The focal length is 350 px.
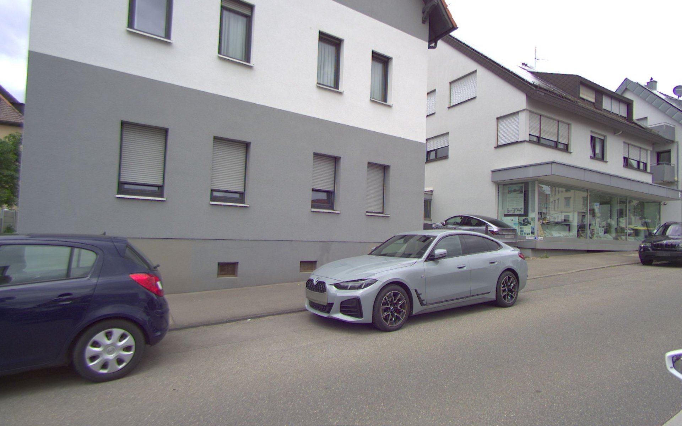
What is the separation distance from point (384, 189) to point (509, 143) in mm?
8832

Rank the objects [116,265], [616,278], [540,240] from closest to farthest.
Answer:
[116,265] → [616,278] → [540,240]

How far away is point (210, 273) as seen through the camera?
7885mm

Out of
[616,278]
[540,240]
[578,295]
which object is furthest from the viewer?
[540,240]

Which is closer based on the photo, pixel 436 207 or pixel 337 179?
pixel 337 179

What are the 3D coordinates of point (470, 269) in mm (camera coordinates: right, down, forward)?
(2231, 916, 6162)

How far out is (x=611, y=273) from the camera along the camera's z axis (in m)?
10.0

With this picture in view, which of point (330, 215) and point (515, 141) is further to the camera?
point (515, 141)

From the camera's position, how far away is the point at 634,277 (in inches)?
373

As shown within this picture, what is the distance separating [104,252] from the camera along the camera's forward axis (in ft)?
12.1

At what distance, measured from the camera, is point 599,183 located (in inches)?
672

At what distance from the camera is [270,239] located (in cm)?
868

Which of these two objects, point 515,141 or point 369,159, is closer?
point 369,159

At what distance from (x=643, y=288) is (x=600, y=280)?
1291 millimetres

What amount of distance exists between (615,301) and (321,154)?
7.33 m

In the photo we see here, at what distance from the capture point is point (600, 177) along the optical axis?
53.0ft

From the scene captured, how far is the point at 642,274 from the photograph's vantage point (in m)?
9.97

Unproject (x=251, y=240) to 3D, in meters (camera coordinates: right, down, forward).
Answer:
(-2.23, 0.57, 8.46)

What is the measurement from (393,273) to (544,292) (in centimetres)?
434

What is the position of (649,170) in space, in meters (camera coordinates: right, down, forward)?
(22.24, -3.16, 25.45)

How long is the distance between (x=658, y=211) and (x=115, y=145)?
111 feet

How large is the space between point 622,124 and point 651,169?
30.4 ft

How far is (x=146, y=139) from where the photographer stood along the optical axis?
7.46 metres
